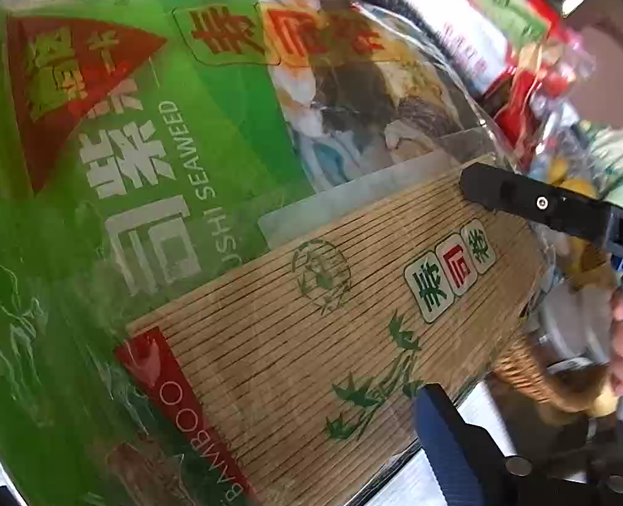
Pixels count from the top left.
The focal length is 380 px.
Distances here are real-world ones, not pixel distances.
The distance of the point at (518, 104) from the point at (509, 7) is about 13.7 cm.
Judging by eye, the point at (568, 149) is 89.8 cm from the camera.
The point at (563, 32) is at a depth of 34.1 cm.
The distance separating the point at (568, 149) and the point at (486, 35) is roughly 81.7 cm.
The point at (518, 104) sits 32.4 cm from the camera.
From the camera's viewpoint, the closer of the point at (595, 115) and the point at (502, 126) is the point at (502, 126).
